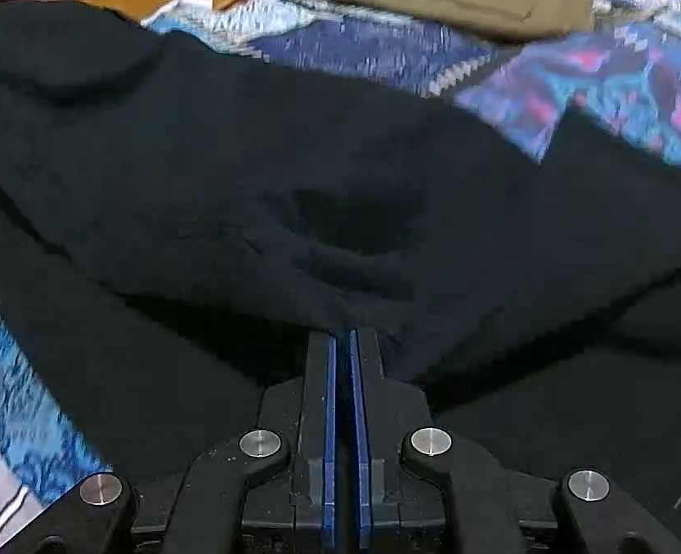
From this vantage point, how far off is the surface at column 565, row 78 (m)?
0.320 meters
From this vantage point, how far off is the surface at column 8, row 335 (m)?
0.202 meters
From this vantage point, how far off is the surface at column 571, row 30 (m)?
0.370 meters
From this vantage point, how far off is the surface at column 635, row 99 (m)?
0.307 meters
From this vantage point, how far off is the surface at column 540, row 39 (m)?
0.391 meters
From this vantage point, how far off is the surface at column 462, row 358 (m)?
0.160 meters
